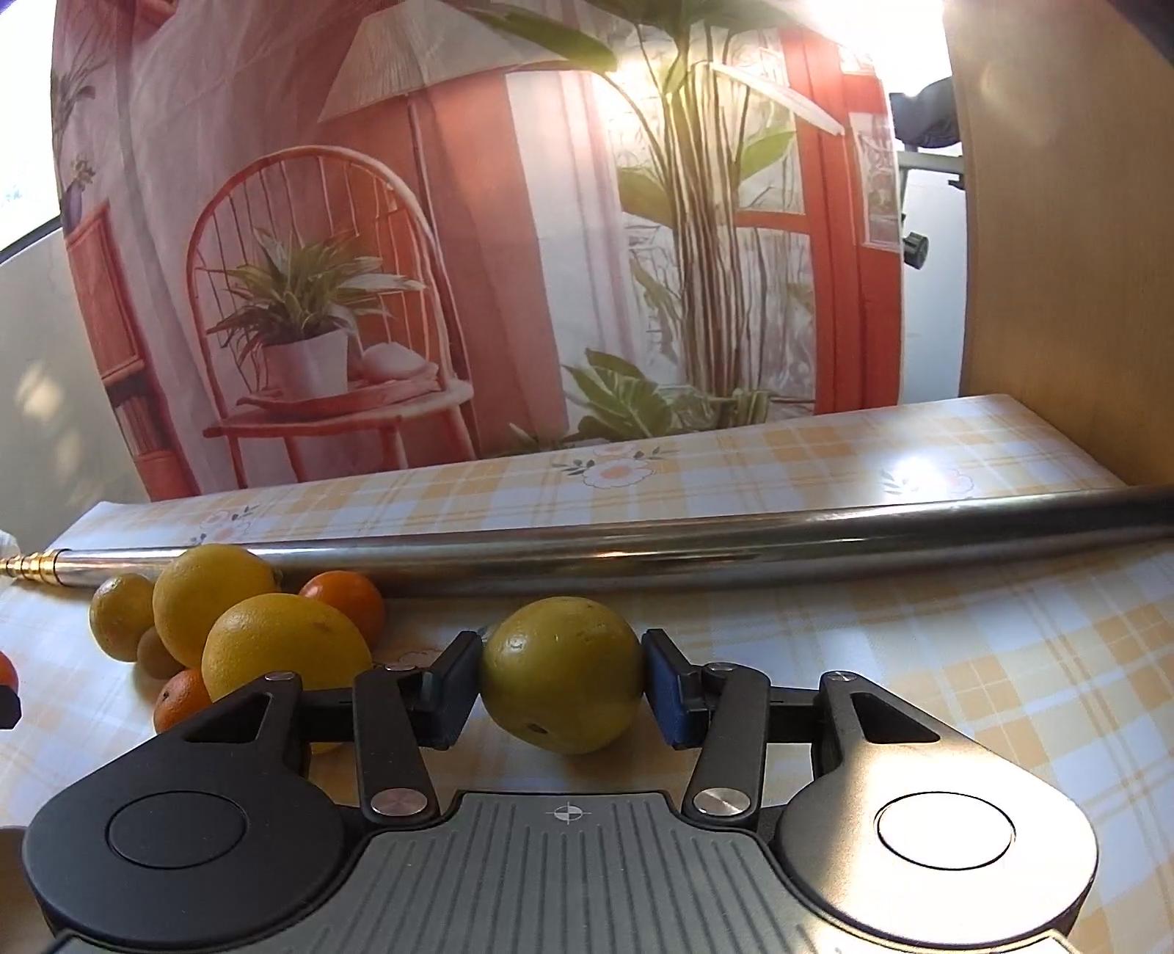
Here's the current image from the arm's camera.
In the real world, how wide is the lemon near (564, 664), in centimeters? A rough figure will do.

roughly 4 centimeters

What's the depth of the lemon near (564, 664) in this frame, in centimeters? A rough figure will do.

roughly 12 centimeters

